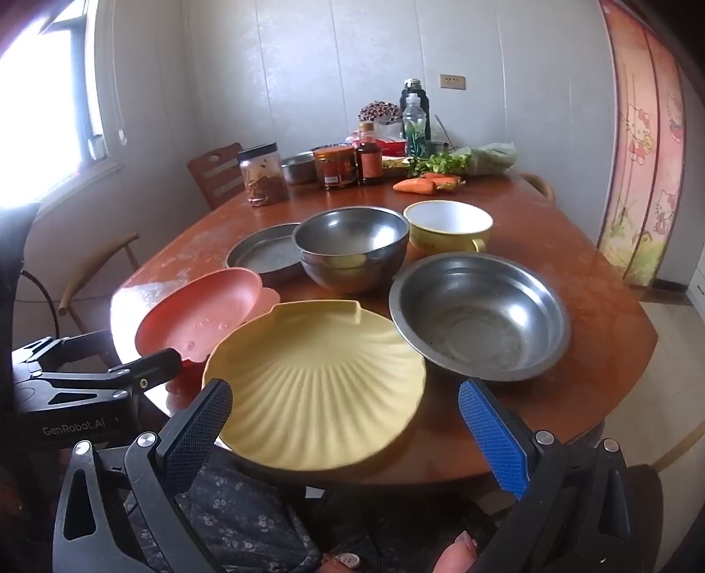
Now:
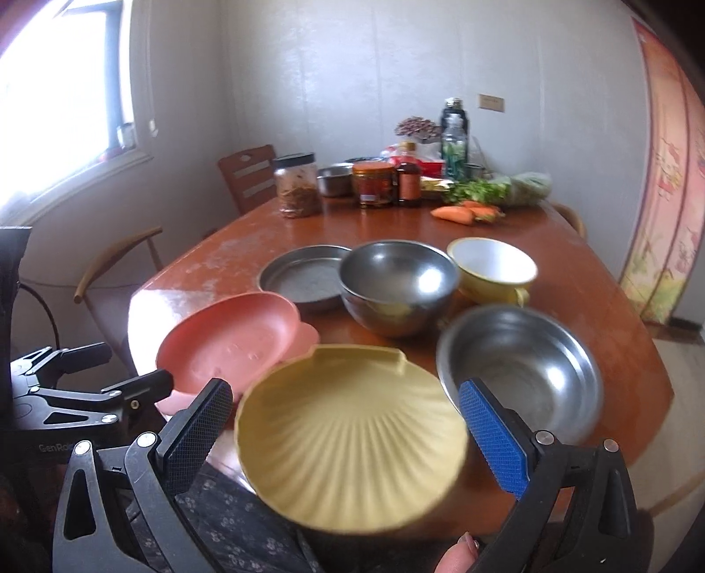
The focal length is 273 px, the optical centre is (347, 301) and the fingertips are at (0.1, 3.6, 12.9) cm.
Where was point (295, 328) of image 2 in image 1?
[258, 294]
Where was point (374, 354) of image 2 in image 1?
[331, 307]
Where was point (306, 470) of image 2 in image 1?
[270, 417]
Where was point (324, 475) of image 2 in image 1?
[288, 420]
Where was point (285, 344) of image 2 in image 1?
[250, 309]
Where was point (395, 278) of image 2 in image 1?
[350, 241]
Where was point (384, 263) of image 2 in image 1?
[338, 227]
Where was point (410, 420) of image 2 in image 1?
[369, 365]
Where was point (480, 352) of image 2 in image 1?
[438, 299]
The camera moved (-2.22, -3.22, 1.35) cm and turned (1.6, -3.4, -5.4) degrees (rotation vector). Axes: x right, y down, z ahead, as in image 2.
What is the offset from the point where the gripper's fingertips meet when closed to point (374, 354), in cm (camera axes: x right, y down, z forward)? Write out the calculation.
In image 1: (331, 307)
Lens distortion: small
Without the rotation = (331, 307) rotated by (-1.6, 3.4, 5.4) degrees = (346, 314)
Shift in y = 314 - 354 = -40 px
Pixels from centre = 314 - 301 = 13 px
Depth = (focal length * move down - pixels from centre * move ahead) / shift = (273 * (-3.22) - 13 * 1.35) / (-40) = (-879.06 - 17.55) / (-40) = -896.61 / (-40) = 22.4 cm
Right of the camera = (x - centre x) * depth / focal length = (374 - 347) * 22.4 / 273 = 2.2 cm
Down from the camera = (y - centre y) * depth / focal length = (354 - 301) * 22.4 / 273 = 4.3 cm
From the fingertips = (right, down, depth) - fingertips = (2.2, 4.3, 22.4) - (0.1, 3.6, 12.9) = (2.1, 0.7, 9.5) cm
If I closed now, would that point be between the fingertips? no
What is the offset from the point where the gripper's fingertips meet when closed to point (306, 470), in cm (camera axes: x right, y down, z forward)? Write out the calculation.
In image 1: (270, 417)
Lens distortion: too large to triangulate
Depth ≈ 15.1 cm
Right of the camera ≈ -2.7 cm
Down from the camera ≈ 11.0 cm
From the fingertips = (right, down, depth) - fingertips = (-2.7, 11.0, 15.1) - (0.1, 3.6, 12.9) = (-2.8, 7.4, 2.2) cm
If I closed now, would that point be between the fingertips? no
